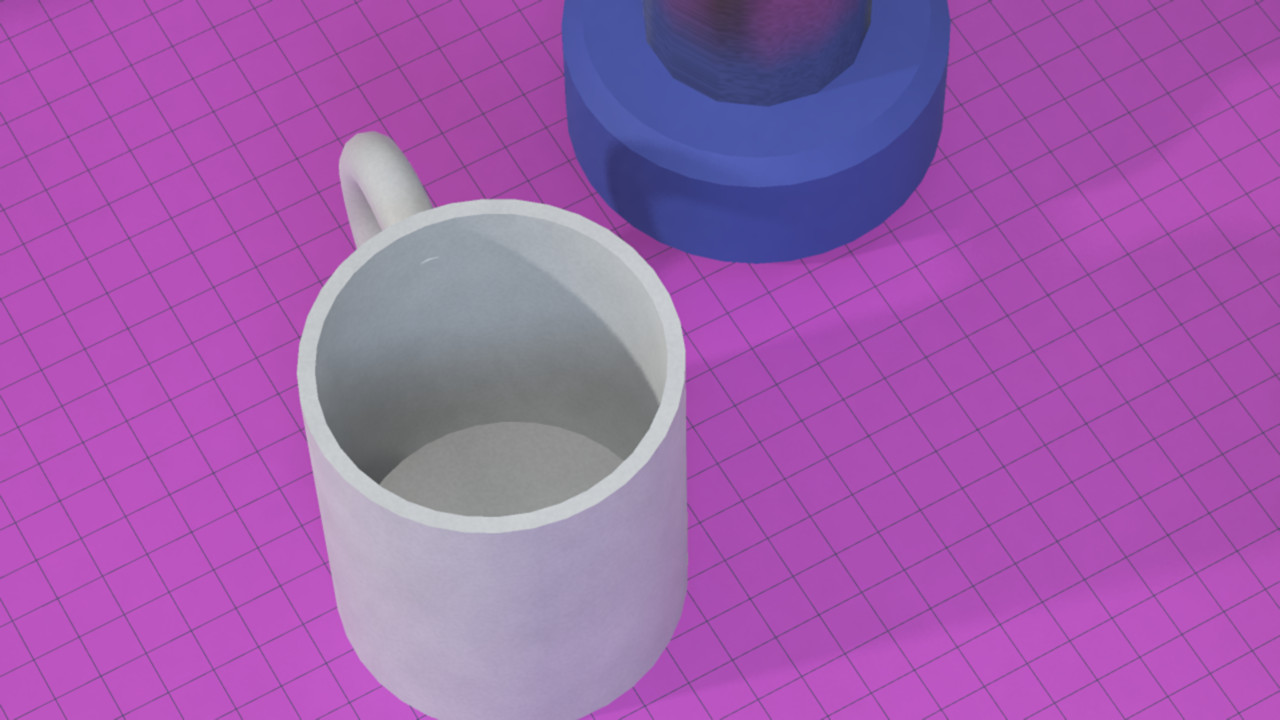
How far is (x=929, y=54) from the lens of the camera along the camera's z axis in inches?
29.36

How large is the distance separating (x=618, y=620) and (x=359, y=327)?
6.9cm

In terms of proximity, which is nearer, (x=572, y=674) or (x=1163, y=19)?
(x=572, y=674)

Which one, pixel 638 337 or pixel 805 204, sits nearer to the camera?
pixel 638 337

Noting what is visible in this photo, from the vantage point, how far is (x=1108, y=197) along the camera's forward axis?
769mm

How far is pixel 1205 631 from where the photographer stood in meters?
0.720

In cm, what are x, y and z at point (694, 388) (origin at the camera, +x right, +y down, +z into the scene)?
(1.0, 0.5, 74.9)

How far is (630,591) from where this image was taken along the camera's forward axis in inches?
26.95

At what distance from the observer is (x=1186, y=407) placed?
745 millimetres

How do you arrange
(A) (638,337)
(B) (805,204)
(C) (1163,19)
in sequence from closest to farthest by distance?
(A) (638,337)
(B) (805,204)
(C) (1163,19)

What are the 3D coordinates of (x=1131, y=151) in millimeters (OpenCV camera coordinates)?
(97, -41, 775)

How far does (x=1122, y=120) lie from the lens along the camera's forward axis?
0.778 meters

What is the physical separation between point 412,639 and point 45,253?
13.0cm

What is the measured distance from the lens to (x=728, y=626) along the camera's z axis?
722mm

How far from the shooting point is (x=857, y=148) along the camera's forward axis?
29.00 inches

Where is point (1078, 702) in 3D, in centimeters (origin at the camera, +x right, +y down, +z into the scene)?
(8.0, 6.2, 71.3)

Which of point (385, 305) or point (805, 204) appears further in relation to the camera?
point (805, 204)

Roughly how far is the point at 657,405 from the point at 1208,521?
0.364 feet

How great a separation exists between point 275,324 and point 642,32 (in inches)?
3.57

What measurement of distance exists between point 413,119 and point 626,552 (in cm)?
14.3

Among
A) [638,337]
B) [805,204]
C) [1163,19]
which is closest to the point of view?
[638,337]

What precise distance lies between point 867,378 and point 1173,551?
0.221 feet

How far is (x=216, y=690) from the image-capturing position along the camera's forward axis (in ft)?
2.354
